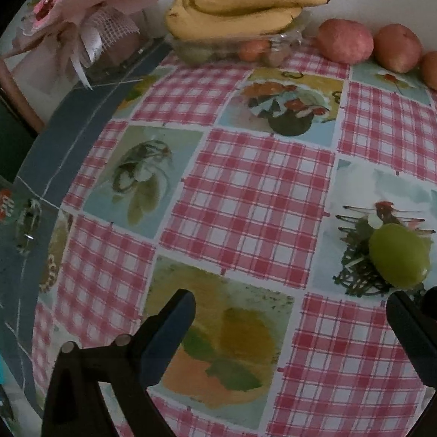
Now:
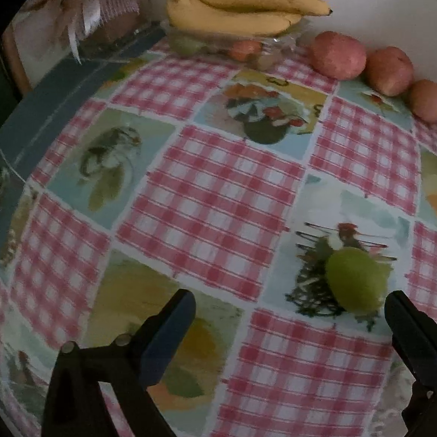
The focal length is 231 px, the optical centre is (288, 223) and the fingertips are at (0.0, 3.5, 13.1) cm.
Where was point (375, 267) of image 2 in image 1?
[416, 241]
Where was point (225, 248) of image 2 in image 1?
[270, 240]
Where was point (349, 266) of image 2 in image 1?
[390, 243]
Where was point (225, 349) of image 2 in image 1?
[279, 338]
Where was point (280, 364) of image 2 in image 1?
[333, 347]
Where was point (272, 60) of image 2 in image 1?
[282, 56]
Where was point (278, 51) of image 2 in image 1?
[287, 45]
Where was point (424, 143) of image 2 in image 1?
out of view
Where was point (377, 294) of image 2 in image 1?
[421, 267]
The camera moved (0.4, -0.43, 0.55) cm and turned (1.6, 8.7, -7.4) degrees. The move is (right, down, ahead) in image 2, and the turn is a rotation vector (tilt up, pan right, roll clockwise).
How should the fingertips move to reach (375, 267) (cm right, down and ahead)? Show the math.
Match in image 1: (416, 241)
Lens distortion: too large to triangulate
Depth ≈ 14.8 cm
Right of the camera ≈ 6.0 cm
Down from the camera ≈ 3.0 cm
From the fingertips = (right, down, depth) - fingertips = (6.0, 3.0, 14.8) - (0.0, 3.5, 13.1) = (6.0, -0.5, 1.7) cm
Is that point where the fingertips would close? no
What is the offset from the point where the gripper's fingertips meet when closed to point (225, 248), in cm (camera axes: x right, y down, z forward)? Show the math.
Match in image 1: (270, 240)
Lens distortion: small
Without the rotation = (270, 240) rotated by (-1.6, -8.7, 7.4) degrees = (231, 242)
Shift in x = 231 - 225 = 6 px, too small to triangulate
Depth ≈ 16.1 cm
Right of the camera = (x - centre x) × depth / focal length = (225 - 288) × 16.1 / 231 = -4.4 cm
Down from the camera = (y - centre y) × depth / focal length = (248 - 223) × 16.1 / 231 = 1.7 cm
From the fingertips = (right, down, depth) - fingertips = (-4.4, 1.7, 16.1) - (0.0, 3.5, 13.1) = (-4.4, -1.8, 3.0) cm
Is that point where the fingertips would close? no
